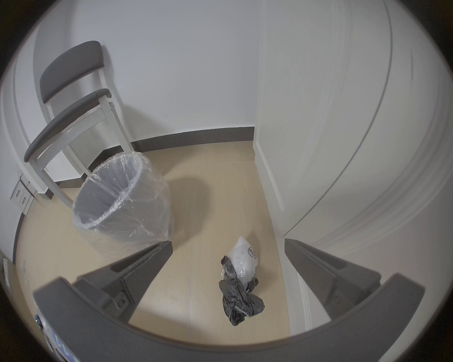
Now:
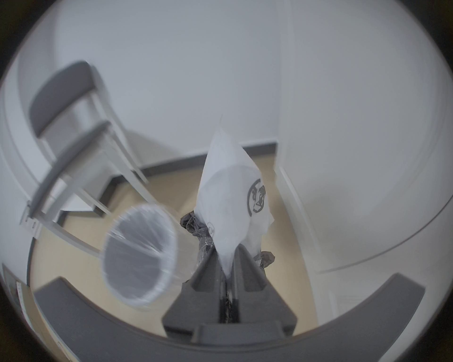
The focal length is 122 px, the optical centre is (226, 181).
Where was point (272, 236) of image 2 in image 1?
[242, 207]
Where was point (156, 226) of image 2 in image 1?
[130, 170]
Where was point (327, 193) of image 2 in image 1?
[283, 144]
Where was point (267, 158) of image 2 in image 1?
[248, 142]
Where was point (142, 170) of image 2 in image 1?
[133, 144]
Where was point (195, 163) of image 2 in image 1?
[181, 141]
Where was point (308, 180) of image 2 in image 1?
[271, 143]
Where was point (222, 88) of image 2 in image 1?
[210, 73]
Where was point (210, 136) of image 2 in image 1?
[197, 116]
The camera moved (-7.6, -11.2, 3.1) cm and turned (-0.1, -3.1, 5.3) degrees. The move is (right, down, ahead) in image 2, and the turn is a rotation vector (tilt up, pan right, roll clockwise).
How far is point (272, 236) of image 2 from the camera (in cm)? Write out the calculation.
Match in image 1: (242, 207)
Lens distortion: too large to triangulate
Depth by eye ≈ 39.6 cm
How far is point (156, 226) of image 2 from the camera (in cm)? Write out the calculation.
Match in image 1: (130, 170)
Lens distortion: too large to triangulate
Depth by eye ≈ 25.2 cm
